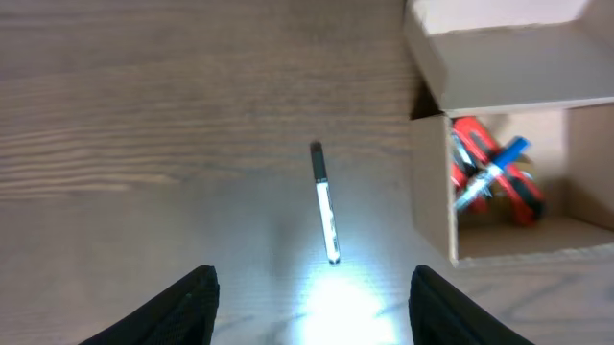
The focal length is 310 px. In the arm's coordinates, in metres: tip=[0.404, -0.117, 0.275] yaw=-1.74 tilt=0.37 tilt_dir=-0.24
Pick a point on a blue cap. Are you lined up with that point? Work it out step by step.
Blue cap: pixel (506, 157)
Spot straight below the gripper: (302, 179)
Error right in the picture ≈ 0.218 m
Error up in the picture ≈ 0.031 m
Picture right, in the arm's axes = (cos(yaw), sin(yaw)) = (cos(-1.74), sin(-1.74)) = (-0.168, -0.986)
Picture up, in the arm's axes = (-sin(yaw), cos(yaw)) = (0.986, -0.168)
Move = error right * picture right + error up * picture up = 0.218 * (-0.168, -0.986) + 0.031 * (0.986, -0.168) = (-0.006, -0.220) m
Goal = tip + move = (0.404, -0.117) + (-0.006, -0.220) = (0.398, -0.337) m
Length of the move = sqrt((-0.006)^2 + (-0.220)^2) = 0.220 m
Lined up (within 0.02 m)? 0.220 >= 0.02, so no
